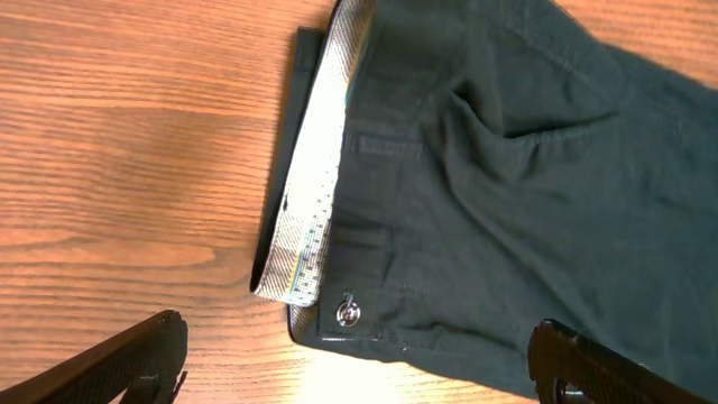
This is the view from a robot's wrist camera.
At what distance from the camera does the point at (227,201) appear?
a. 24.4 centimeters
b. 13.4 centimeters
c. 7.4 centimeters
a. 24.4 centimeters
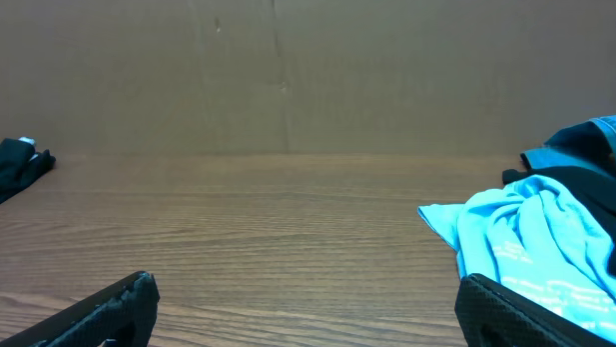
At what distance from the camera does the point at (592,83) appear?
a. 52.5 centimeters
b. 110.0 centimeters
a. 52.5 centimeters
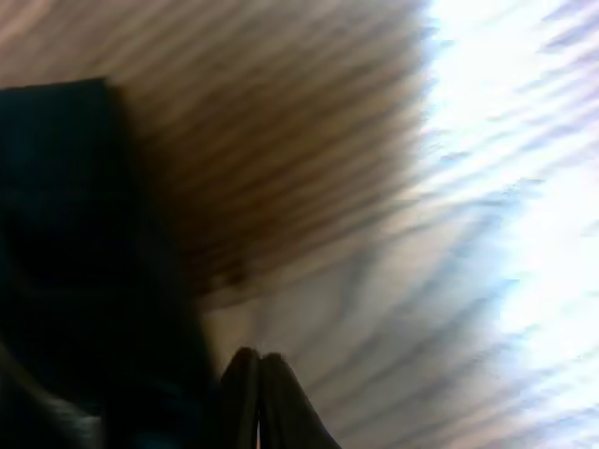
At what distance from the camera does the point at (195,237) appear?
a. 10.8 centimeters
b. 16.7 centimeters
a. 10.8 centimeters
